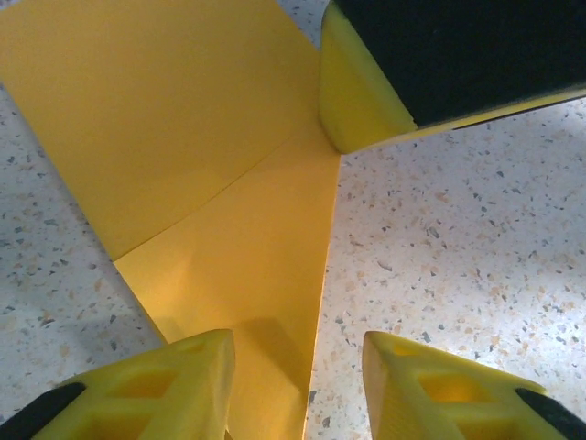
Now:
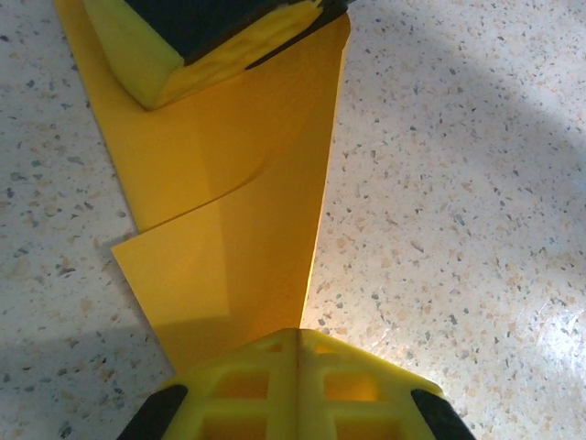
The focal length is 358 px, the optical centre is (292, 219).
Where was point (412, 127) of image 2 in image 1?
hidden
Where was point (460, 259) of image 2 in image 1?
[434, 274]
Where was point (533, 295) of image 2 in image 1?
[521, 304]
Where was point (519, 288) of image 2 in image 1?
[504, 298]
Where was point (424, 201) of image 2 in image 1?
[392, 218]
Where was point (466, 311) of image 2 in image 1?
[441, 327]
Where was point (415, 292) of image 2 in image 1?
[383, 313]
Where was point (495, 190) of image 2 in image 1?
[475, 195]
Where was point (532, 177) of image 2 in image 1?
[520, 176]
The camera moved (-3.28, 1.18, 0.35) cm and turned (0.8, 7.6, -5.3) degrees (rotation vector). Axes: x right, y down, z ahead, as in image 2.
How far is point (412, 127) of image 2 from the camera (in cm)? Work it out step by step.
Match in image 1: hidden, so can't triangulate
Depth ≈ 15.4 cm
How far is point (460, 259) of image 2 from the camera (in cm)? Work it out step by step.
Match in image 1: (434, 274)
Lens distortion: small
Without the rotation = (434, 274) rotated by (-0.8, -7.6, 5.3) degrees = (376, 287)
Disparity in x = 376 − 460 = -84 px
Pixels from centre = 376 − 292 = 84 px
Depth = (focal length × move right − pixels from centre × move ahead) ÷ disparity = (358 × (-3.28) − 84 × 0.35) ÷ (-84) = (-1174.24 − 29.4) ÷ (-84) = -1203.64 ÷ (-84) = 14.3 cm
